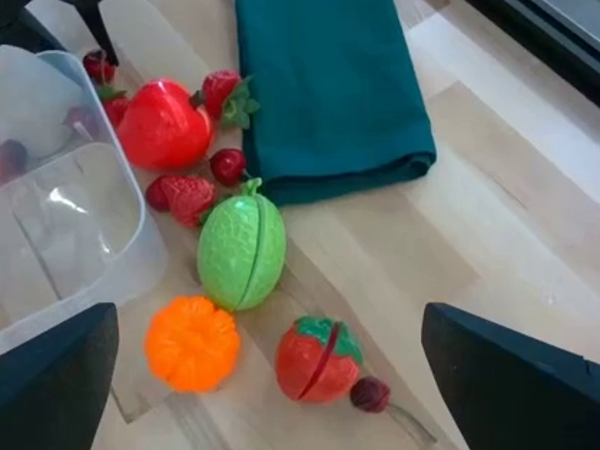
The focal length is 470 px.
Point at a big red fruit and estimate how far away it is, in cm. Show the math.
Pixel: (320, 357)
Edges: (277, 359), (361, 359)
Size in the image = 361 - 277 = 84 px
True size ≈ 4.3 cm
Depth = focal length * true size / size in the image = 470 * 4.3 / 84 = 24.1 cm
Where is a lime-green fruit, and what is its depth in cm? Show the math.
Pixel: (244, 235)
Edges: (199, 245), (285, 245)
Size in the image = 285 - 199 = 86 px
True size ≈ 4.8 cm
Depth = focal length * true size / size in the image = 470 * 4.8 / 86 = 26.2 cm
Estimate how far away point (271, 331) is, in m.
0.278
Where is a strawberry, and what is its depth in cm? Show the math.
Pixel: (189, 189)
Edges: (188, 176), (188, 225)
Size in the image = 225 - 176 = 49 px
True size ≈ 3.0 cm
Depth = focal length * true size / size in the image = 470 * 3.0 / 49 = 28.8 cm
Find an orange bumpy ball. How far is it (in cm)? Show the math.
Pixel: (192, 337)
Edges: (145, 343), (239, 343)
Size in the image = 239 - 145 = 94 px
True size ≈ 5.1 cm
Depth = focal length * true size / size in the image = 470 * 5.1 / 94 = 25.5 cm
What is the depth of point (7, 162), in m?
0.324
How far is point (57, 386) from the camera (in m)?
0.075
